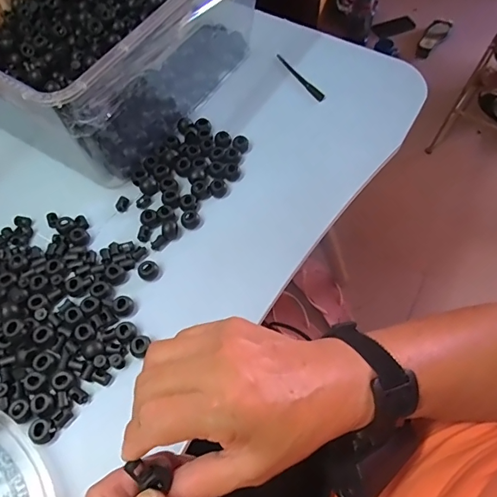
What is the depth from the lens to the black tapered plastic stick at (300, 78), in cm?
50.2
